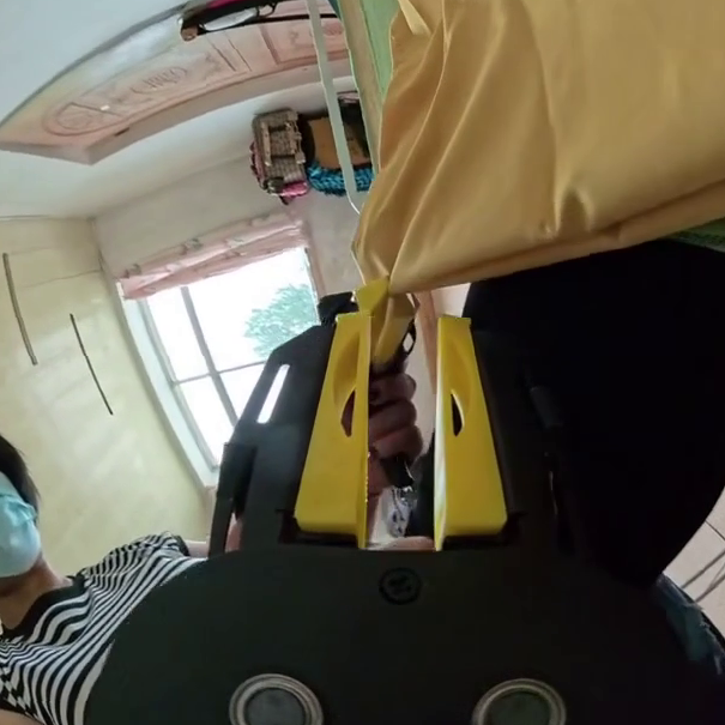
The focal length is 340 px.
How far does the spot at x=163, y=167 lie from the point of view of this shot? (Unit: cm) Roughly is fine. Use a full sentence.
By my estimate, the spot at x=163, y=167 is 219 cm from the camera.
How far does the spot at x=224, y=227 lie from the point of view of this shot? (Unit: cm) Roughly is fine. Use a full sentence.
By my estimate, the spot at x=224, y=227 is 273 cm from the camera.
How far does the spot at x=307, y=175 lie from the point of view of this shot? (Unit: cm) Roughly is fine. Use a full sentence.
By my estimate, the spot at x=307, y=175 is 204 cm from the camera.
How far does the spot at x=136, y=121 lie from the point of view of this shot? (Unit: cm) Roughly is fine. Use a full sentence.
By my estimate, the spot at x=136, y=121 is 147 cm from the camera.
